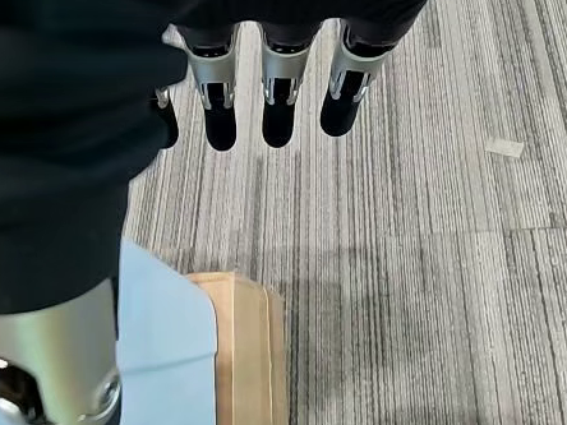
Nearer to camera: pixel (272, 354), or pixel (127, 357)? Reply in plain English. Pixel (127, 357), by the look of it.
Guess how far pixel (556, 244) is from the lens. Give it in inches. Reply in plain English. Maybe 21.1 inches.
I want to know how far pixel (480, 285) is from the camera. Give it in inches. Reply in plain English. Somewhere near 21.2 inches.
